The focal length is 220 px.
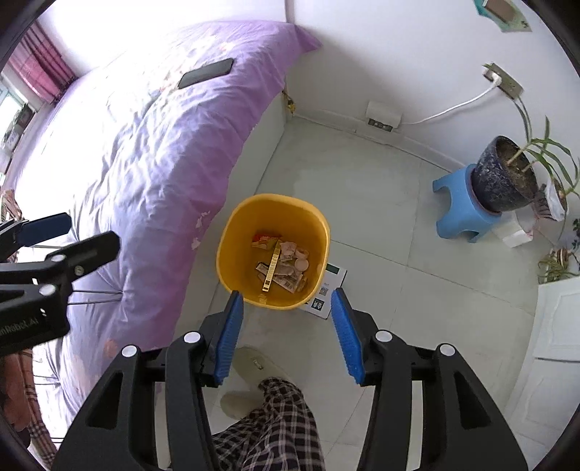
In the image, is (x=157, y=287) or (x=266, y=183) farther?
(x=266, y=183)

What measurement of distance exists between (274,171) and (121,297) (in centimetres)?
73.6

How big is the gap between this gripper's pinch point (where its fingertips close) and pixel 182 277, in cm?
37.2

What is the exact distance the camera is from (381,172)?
0.873 m

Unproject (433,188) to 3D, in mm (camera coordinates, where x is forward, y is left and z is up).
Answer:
(833, -647, 226)

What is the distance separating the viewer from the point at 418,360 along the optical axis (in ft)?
0.223

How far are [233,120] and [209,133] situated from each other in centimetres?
7.4

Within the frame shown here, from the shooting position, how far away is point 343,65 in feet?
1.982

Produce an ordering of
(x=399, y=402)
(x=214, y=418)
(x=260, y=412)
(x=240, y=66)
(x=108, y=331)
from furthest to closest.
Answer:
(x=214, y=418) > (x=260, y=412) > (x=240, y=66) > (x=108, y=331) > (x=399, y=402)

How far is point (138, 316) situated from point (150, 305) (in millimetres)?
36

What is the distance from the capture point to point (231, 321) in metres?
0.096

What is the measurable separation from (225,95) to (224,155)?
0.144 m

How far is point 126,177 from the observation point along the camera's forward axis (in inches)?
14.56

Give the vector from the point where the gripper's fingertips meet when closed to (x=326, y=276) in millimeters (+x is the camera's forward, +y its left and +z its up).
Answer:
(511, -108, -76)

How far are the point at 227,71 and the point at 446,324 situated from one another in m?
1.131

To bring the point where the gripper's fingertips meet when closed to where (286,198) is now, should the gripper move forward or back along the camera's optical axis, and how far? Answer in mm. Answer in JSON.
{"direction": "forward", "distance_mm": 321}

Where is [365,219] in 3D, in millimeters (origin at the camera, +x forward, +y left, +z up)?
(824, -295, 74)

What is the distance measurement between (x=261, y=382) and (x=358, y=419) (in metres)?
0.426

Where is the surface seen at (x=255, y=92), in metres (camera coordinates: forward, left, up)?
(0.467, 0.085, 0.364)

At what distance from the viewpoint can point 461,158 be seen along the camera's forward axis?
0.752 m

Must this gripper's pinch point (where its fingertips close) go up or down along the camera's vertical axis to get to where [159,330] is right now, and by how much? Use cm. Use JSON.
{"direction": "down", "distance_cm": 15.1}

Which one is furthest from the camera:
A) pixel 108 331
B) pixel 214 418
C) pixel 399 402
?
pixel 214 418

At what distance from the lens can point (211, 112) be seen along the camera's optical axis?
0.398m

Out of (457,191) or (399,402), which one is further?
(457,191)

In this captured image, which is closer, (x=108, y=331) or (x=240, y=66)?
(x=108, y=331)

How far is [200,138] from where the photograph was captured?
1.280 feet

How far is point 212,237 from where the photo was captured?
66.2 centimetres
